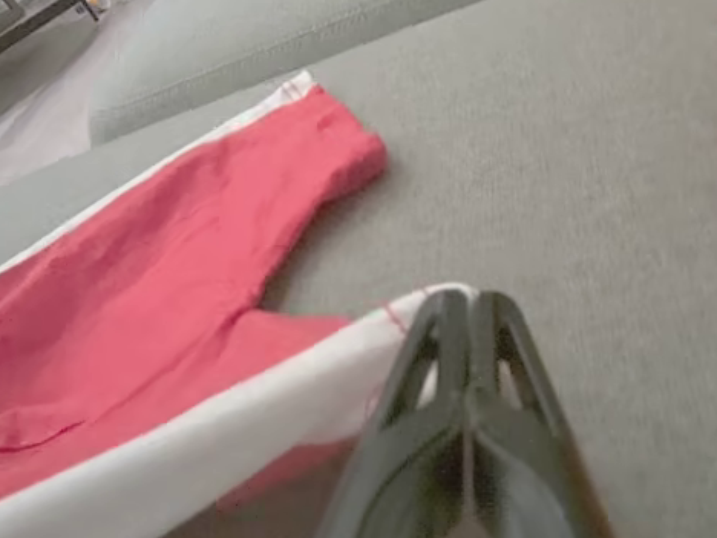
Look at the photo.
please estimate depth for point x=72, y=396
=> It's 0.313 meters away.
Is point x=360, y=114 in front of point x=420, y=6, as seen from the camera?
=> Yes.
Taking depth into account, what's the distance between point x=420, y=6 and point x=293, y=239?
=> roughly 0.414 meters
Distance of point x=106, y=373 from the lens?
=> About 0.311 meters.
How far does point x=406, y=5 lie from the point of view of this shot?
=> It's roughly 0.659 meters from the lens.
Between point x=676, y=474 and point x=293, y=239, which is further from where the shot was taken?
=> Point x=293, y=239 is further away.
